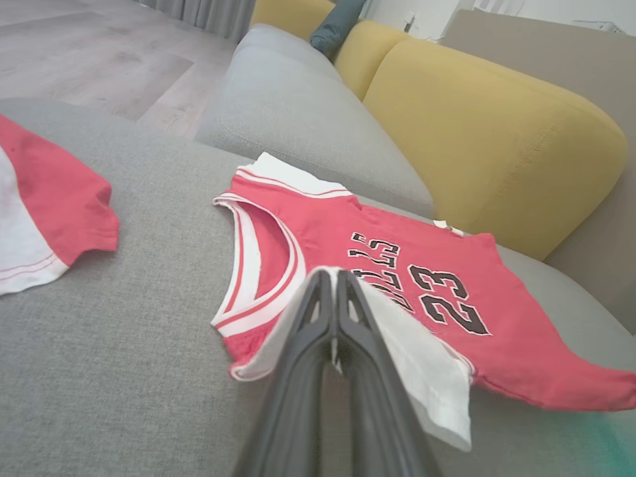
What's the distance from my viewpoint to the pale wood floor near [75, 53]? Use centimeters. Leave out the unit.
149.4

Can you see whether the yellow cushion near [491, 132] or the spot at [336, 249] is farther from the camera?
yellow cushion near [491, 132]

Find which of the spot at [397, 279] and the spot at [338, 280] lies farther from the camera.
spot at [397, 279]

